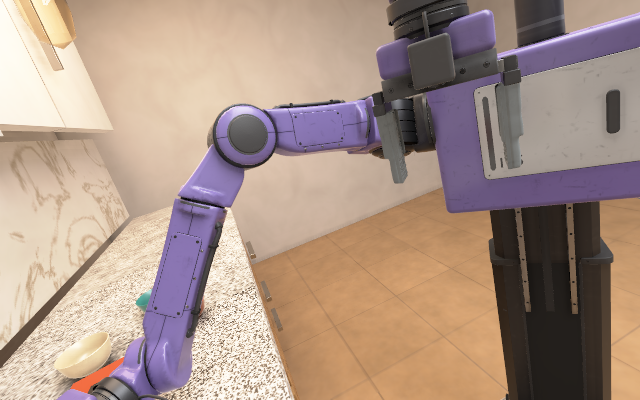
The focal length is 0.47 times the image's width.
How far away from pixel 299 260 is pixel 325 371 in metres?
1.34

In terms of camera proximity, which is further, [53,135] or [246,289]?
[53,135]

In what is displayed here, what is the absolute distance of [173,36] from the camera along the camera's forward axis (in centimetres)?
252.1

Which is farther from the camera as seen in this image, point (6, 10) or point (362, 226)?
point (362, 226)

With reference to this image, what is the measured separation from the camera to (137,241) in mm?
1569

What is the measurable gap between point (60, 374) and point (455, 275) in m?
2.03

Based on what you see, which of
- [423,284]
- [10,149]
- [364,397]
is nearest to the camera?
[10,149]

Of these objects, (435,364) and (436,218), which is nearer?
(435,364)

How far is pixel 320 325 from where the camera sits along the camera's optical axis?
1.99m

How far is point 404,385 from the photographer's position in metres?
1.44

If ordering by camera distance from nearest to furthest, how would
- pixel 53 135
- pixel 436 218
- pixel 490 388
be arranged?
pixel 490 388
pixel 53 135
pixel 436 218

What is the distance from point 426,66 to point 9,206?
138.8cm

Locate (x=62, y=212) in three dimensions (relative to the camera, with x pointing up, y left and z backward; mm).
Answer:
(-54, 1115, -1363)

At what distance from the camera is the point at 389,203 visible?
11.467ft

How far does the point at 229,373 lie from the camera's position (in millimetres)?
551

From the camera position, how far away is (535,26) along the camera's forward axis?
0.46 m

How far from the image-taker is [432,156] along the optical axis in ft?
11.70

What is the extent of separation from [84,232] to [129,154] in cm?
128.9

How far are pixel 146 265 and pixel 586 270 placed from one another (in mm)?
1346

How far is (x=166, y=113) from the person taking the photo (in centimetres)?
260.8

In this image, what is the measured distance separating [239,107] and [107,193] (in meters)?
1.93

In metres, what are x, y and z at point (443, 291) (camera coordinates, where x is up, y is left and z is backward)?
(-0.573, -0.773, -1.971)

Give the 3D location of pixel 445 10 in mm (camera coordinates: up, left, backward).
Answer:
(150, -99, -249)
